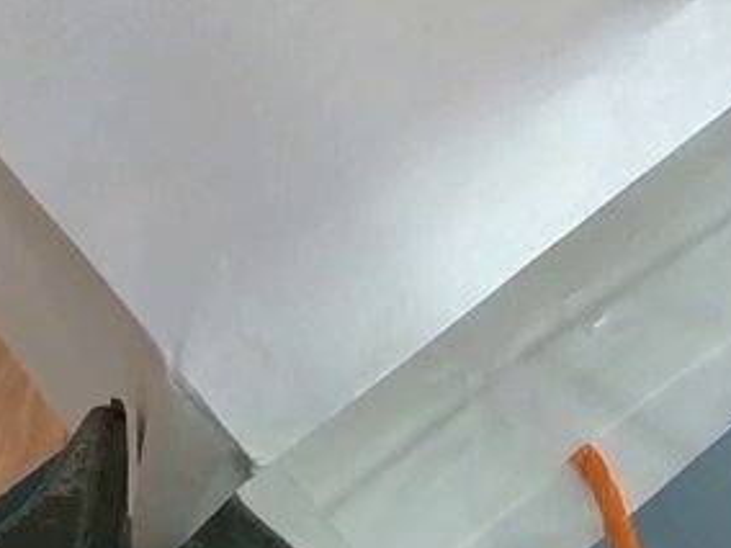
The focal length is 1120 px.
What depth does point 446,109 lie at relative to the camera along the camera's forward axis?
0.119 meters

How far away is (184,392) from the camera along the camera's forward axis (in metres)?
0.107

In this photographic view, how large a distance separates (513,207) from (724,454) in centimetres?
42.6

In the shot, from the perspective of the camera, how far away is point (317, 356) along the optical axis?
0.356ft

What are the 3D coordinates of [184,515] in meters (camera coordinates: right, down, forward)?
(-0.018, 0.023, 0.106)

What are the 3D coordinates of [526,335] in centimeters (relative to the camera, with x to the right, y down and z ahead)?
(3.4, 1.4, 26.0)

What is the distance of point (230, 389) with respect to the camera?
0.349 ft

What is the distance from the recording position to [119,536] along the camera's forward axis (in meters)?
0.104

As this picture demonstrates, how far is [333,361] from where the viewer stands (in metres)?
0.109

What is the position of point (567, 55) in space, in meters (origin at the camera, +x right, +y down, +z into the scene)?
(0.020, -0.023, 0.123)

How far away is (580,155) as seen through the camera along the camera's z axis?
12.0cm

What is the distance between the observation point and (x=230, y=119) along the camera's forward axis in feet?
0.380

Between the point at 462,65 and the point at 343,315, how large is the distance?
0.100 ft

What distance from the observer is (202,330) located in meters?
0.107

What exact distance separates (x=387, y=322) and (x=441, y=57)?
0.030 meters

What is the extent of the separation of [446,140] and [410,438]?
0.460ft

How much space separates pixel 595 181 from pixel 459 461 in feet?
0.469

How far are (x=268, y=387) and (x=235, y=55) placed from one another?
37 millimetres
